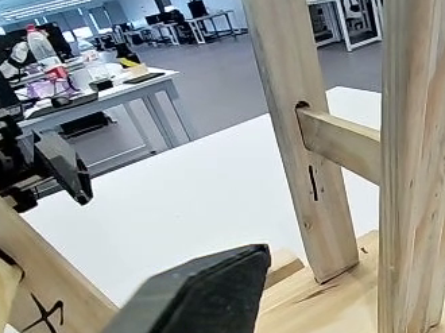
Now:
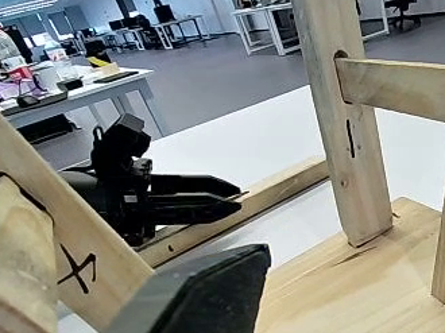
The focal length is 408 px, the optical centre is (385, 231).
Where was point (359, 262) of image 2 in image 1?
[320, 300]
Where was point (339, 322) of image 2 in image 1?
out of view
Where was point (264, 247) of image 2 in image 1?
on the gripper
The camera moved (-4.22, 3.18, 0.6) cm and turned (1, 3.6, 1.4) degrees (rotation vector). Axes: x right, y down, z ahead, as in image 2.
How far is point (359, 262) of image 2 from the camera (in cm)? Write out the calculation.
Same point in image 1: (320, 300)
Lens distortion: small
Corrected for the turn = (320, 300) rotated by (-1, -3.6, -1.4) degrees = (295, 310)
Parallax in x = 295 - 359 = -64 px
Pixels from centre = 295 - 385 = -90 px
Depth = (focal length · move right - pixels from centre · move ahead) / parallax = (408 · (-4.22) - (-90) · 0.6) / (-64) = (-1721.76 - (-54)) / (-64) = -1667.76 / (-64) = 26.1 cm
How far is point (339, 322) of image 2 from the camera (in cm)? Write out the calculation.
Same point in image 1: out of view, so can't triangulate
Estimated depth ≈ 22.0 cm
